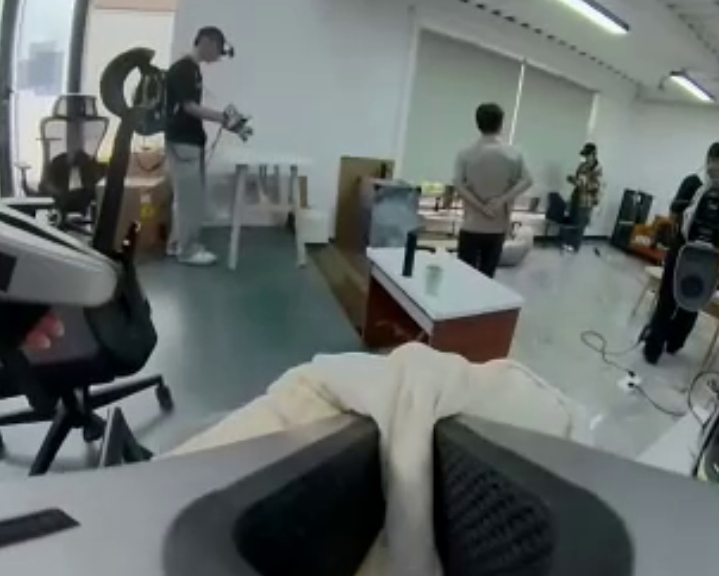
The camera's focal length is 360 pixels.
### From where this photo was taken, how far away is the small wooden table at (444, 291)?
1.26m

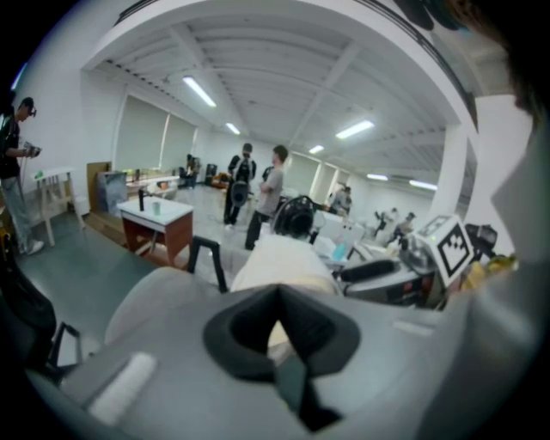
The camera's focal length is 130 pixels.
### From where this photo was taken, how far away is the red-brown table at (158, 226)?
0.75m

